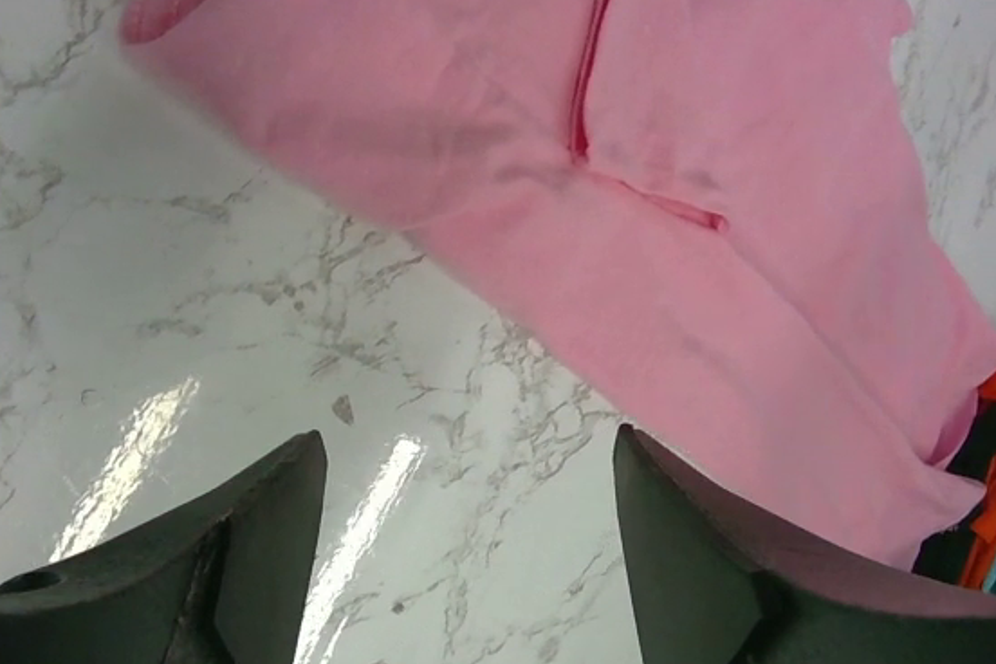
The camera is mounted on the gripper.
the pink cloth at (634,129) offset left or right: 2.5in to the right
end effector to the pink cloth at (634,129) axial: 6.5in
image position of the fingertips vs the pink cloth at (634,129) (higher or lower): lower
